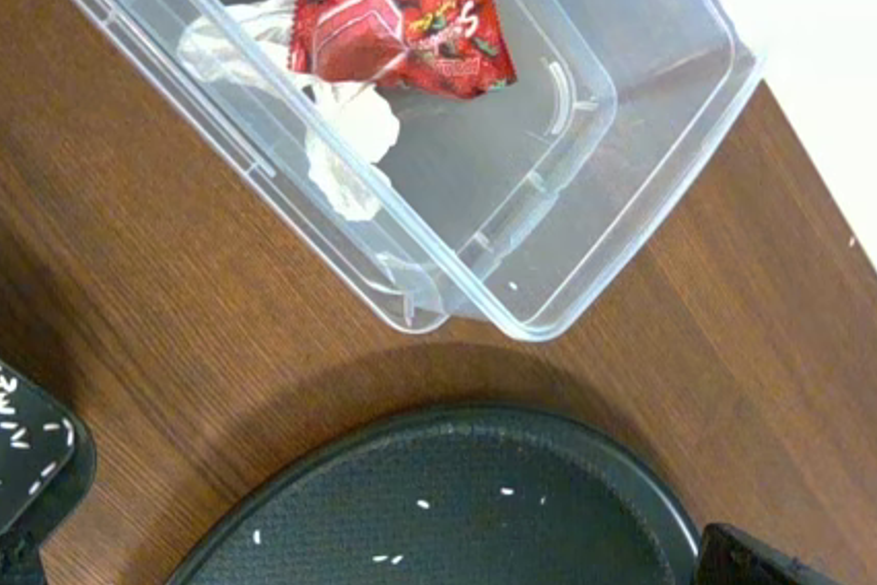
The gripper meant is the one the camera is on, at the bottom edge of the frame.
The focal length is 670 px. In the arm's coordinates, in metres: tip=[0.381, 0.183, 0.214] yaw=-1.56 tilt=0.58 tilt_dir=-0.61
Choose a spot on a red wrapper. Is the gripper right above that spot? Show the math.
Red wrapper: at (394, 36)
Where the gripper would land: (198, 401)
Error right in the picture ≈ 0.079 m
Error up in the picture ≈ 0.165 m
Picture right, in the arm's axes = (cos(yaw), sin(yaw)) = (cos(-1.56), sin(-1.56)) = (0.011, -1.000)
Picture up, in the arm's axes = (-sin(yaw), cos(yaw)) = (1.000, 0.011)
Move = error right · picture right + error up · picture up = 0.079 · (0.011, -1.000) + 0.165 · (1.000, 0.011) = (0.166, -0.077) m
New position = tip + move = (0.381, 0.183) + (0.166, -0.077) = (0.547, 0.106) m
Length of the move = √(0.166² + (-0.077)²) = 0.183 m
Lined up (within 0.02 m)? 0.183 ≥ 0.02, so no
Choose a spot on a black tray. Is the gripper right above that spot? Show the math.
Black tray: at (27, 511)
Where the gripper would land: (198, 401)
Error right in the picture ≈ -0.069 m
Error up in the picture ≈ -0.043 m
Picture right, in the arm's axes = (cos(yaw), sin(yaw)) = (cos(-1.56), sin(-1.56)) = (0.011, -1.000)
Picture up, in the arm's axes = (-sin(yaw), cos(yaw)) = (1.000, 0.011)
Move = error right · picture right + error up · picture up = -0.069 · (0.011, -1.000) + (-0.043) · (1.000, 0.011) = (-0.044, 0.069) m
New position = tip + move = (0.381, 0.183) + (-0.044, 0.069) = (0.337, 0.252) m
Length of the move = √((-0.044)² + 0.069²) = 0.082 m
Lined up (within 0.02 m)? 0.082 ≥ 0.02, so no
